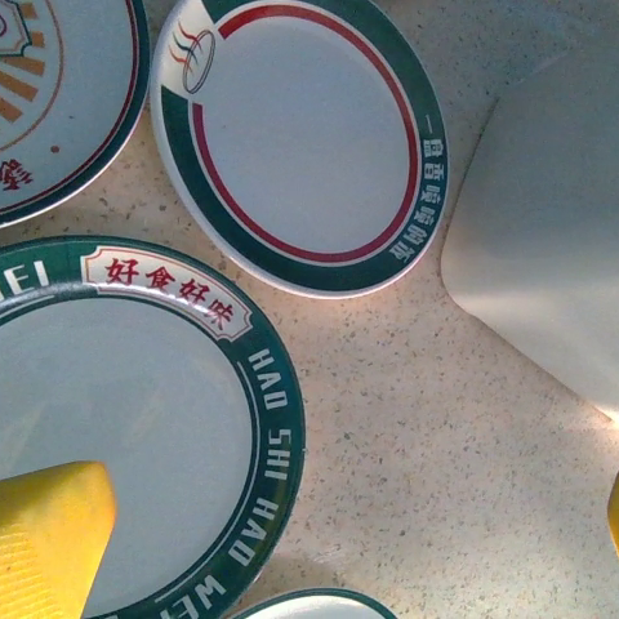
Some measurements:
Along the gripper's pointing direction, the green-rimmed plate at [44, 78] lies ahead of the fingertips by 6.3 in.
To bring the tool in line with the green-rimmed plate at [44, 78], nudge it left.
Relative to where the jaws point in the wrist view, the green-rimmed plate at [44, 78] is 2.5 in up.
